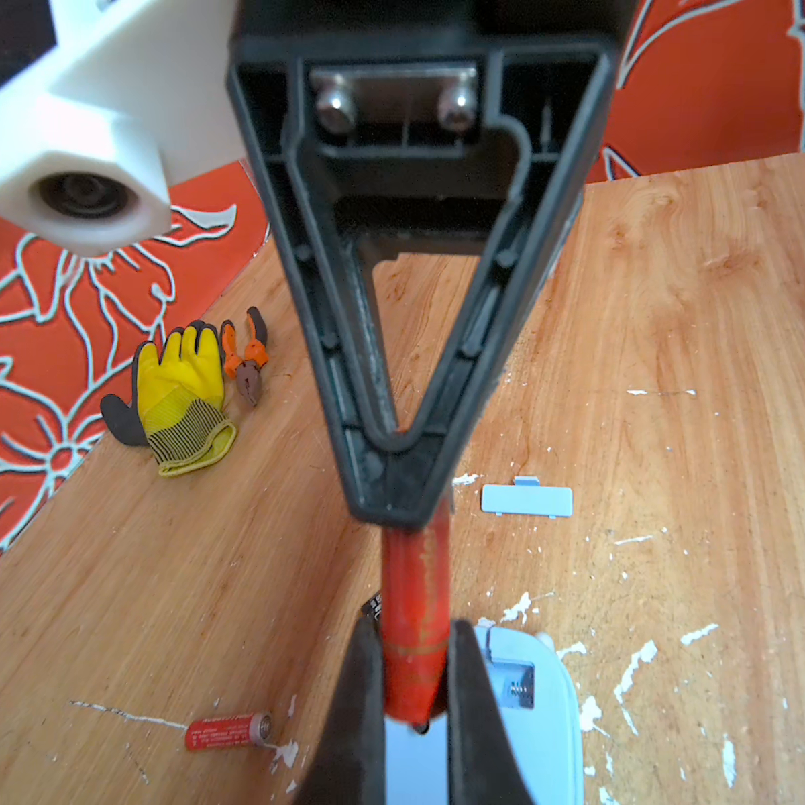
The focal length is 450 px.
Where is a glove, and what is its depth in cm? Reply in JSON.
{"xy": [174, 417], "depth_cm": 43.3}
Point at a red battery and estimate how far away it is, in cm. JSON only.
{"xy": [241, 730], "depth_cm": 24.6}
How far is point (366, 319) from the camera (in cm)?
8.7
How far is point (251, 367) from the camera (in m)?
0.458
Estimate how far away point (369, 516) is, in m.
0.077
